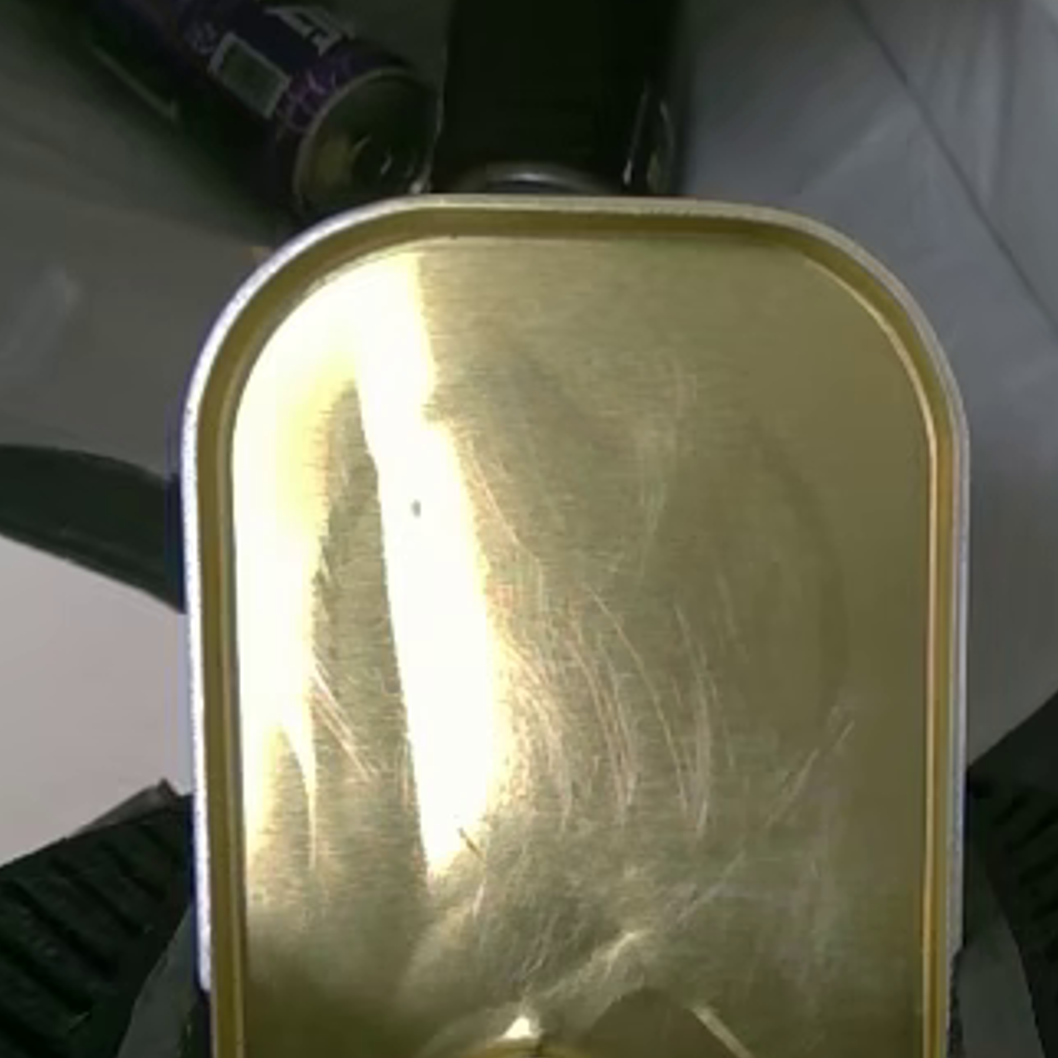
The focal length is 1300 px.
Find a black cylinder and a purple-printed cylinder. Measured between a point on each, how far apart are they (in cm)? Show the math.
Black cylinder: at (560, 67), depth: about 33.6 cm
Purple-printed cylinder: at (241, 57), depth: about 33.8 cm
Offset in the image plane: about 8.5 cm
Depth offset = 33.8 - 33.6 = 0.2 cm
Total distance = sqrt(offset in the image plane^2 + depth offset^2) = sqrt(8.5^2 + 0.2^2) = 8.5 cm
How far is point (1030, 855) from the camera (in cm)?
10.1
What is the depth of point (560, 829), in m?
0.089
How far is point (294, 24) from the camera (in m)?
0.337
